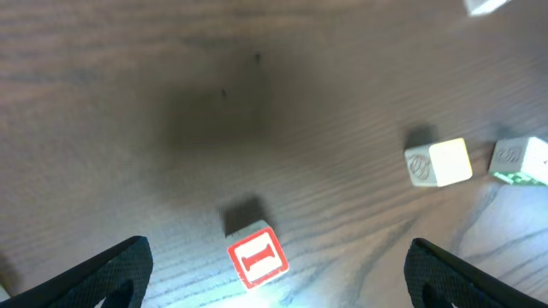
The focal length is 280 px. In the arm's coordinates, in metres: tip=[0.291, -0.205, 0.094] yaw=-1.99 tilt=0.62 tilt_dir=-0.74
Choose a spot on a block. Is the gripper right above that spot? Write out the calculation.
Block: pixel (438, 161)
Where the gripper would land: (243, 220)
Offset right in the picture: about 0.133 m
Offset up in the picture: about 0.042 m
Picture right, in the arm's axes = (cos(yaw), sin(yaw)) = (cos(-1.99), sin(-1.99)) = (-0.407, -0.913)
Picture up, in the arm's axes = (-sin(yaw), cos(yaw)) = (0.913, -0.407)
Move = offset right * picture right + offset up * picture up = 0.133 * (-0.407, -0.913) + 0.042 * (0.913, -0.407) = (-0.016, -0.139) m
Target = tip + move = (0.291, -0.205) + (-0.016, -0.139) = (0.275, -0.344) m
Length of the move = sqrt((-0.016)^2 + (-0.139)^2) = 0.140 m
Lined up (within 0.02 m)? 0.140 >= 0.02, so no
